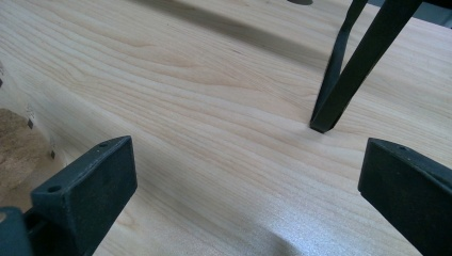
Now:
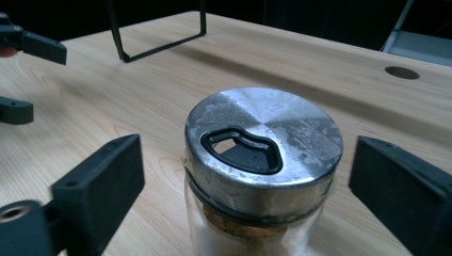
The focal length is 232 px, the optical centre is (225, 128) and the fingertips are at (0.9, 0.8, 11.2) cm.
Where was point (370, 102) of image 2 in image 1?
[250, 24]
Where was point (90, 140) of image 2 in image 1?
out of view
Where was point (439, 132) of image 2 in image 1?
[306, 53]
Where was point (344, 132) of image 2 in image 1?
[206, 51]
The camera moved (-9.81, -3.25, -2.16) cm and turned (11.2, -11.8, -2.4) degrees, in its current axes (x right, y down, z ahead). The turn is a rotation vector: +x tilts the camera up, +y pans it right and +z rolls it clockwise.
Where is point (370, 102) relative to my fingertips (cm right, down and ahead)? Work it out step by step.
In image 1: (250, 24)
Lens distortion: small
Corrected for the turn = (250, 24) rotated by (-11.2, 11.8, 2.4) degrees = (300, 74)
Shift in x = 300 - 370 = -70 px
Pixels from centre = 300 - 225 = 75 px
Depth = (focal length * move right - pixels from centre * move ahead) / shift = (232 * (-9.81) - 75 * (-2.16)) / (-70) = (-2275.92 - (-162)) / (-70) = -2113.92 / (-70) = 30.2 cm
Right of the camera: about 19.1 cm
Down from the camera: about -3.4 cm
From the fingertips = (right, down, depth) - fingertips = (19.1, -3.4, 30.2) - (0.9, 0.8, 11.2) = (18.2, -4.2, 19.0) cm
If I closed now, would that point be between the fingertips? no
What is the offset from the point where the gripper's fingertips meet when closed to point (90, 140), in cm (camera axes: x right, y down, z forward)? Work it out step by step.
In image 1: out of view, so can't triangulate
Depth: about 23.1 cm
Right of the camera = (x - centre x) * depth / focal length = (90 - 225) * 23.1 / 232 = -13.4 cm
Down from the camera = (y - centre y) * depth / focal length = (140 - 128) * 23.1 / 232 = 1.2 cm
From the fingertips = (right, down, depth) - fingertips = (-13.4, 1.2, 23.1) - (0.9, 0.8, 11.2) = (-14.3, 0.4, 11.9) cm
If I closed now, would that point be between the fingertips? no
